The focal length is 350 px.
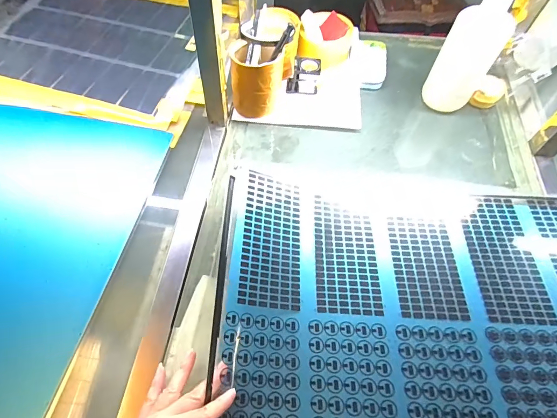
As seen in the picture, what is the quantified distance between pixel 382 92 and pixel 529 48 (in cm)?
28.2

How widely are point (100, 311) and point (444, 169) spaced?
0.531m

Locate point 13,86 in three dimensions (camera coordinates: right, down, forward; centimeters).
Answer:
(-48.0, -22.0, 58.7)

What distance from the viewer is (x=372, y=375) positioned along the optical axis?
395mm

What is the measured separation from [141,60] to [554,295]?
0.734 meters

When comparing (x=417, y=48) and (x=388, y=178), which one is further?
(x=417, y=48)

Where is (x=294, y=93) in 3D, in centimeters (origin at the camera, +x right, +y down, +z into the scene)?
(2.7, -20.7, 63.5)

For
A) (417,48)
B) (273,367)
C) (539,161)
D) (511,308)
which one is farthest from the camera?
(417,48)

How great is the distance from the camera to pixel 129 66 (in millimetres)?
635

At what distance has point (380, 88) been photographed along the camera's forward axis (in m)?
0.653

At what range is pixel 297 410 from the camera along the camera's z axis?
14.59 inches

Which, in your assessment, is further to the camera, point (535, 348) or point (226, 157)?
point (226, 157)

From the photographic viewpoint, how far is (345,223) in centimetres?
49.4

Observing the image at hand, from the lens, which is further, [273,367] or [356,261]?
[356,261]

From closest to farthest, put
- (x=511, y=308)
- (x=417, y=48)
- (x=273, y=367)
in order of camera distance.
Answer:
(x=273, y=367) < (x=511, y=308) < (x=417, y=48)

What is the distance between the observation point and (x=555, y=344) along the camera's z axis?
1.410ft

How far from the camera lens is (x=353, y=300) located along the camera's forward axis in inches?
17.24

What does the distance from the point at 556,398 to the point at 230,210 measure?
0.405m

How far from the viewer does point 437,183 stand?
546 mm

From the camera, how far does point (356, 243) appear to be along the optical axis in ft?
1.575

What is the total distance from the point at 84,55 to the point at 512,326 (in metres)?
0.810

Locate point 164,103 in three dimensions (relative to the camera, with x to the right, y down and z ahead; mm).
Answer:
(-194, -179, 576)

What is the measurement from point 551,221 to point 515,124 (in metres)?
0.191
